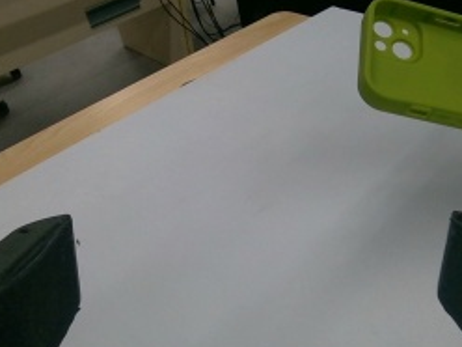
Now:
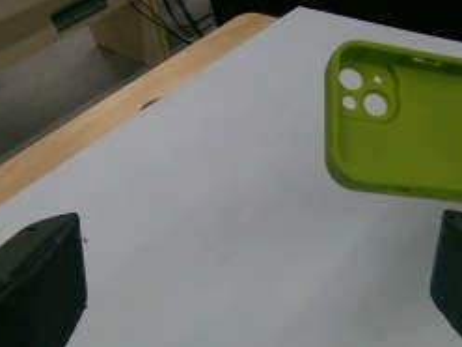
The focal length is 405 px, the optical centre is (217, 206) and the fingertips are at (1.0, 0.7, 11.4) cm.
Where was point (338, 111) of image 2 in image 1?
[370, 50]
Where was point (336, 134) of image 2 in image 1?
[368, 66]
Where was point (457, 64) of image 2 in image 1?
out of view
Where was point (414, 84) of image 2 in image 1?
[436, 38]
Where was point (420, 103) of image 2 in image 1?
[440, 52]
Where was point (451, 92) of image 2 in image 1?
out of view
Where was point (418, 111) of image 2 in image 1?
[438, 57]
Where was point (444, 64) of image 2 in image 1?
out of view
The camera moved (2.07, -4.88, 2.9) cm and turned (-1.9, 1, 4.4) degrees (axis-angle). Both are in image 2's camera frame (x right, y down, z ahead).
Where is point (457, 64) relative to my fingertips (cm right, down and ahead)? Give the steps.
Same point in image 1: out of view, so can't triangulate
Depth ≈ 20.6 cm
Right of the camera = (x - centre x) * depth / focal length = (457 - 217) * 20.6 / 405 = 12.2 cm
Down from the camera = (y - centre y) * depth / focal length = (64 - 206) * 20.6 / 405 = -7.2 cm
From the fingertips = (right, down, depth) - fingertips = (12.2, -7.2, 20.6) - (1.0, 0.7, 11.4) = (11.2, -7.9, 9.2) cm
Between the fingers? no
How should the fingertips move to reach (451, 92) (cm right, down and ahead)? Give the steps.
Same point in image 1: out of view, so can't triangulate
Depth ≈ 21.0 cm
Right of the camera ≈ 12.3 cm
Down from the camera ≈ -6.0 cm
From the fingertips = (right, down, depth) - fingertips = (12.3, -6.0, 21.0) - (1.0, 0.7, 11.4) = (11.3, -6.7, 9.6) cm
Between the fingers? no
